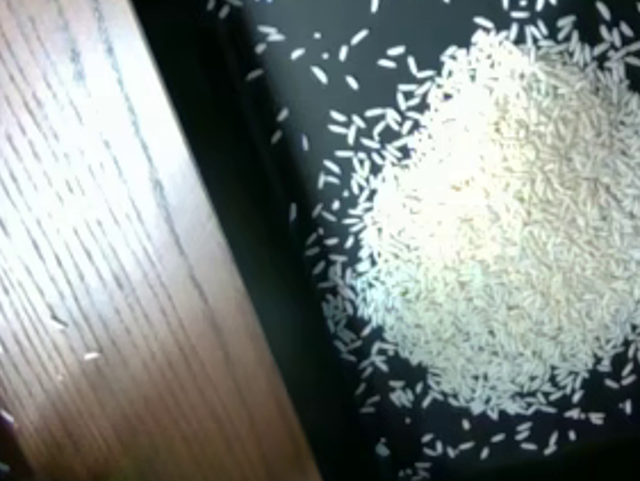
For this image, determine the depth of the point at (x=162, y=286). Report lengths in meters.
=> 0.292
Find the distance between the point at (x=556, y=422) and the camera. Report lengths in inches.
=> 11.2
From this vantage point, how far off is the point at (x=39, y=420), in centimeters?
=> 32.4
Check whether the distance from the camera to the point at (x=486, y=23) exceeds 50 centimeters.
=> Nope
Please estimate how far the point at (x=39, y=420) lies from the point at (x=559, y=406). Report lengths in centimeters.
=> 21.4
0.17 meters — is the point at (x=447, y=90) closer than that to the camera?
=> Nope
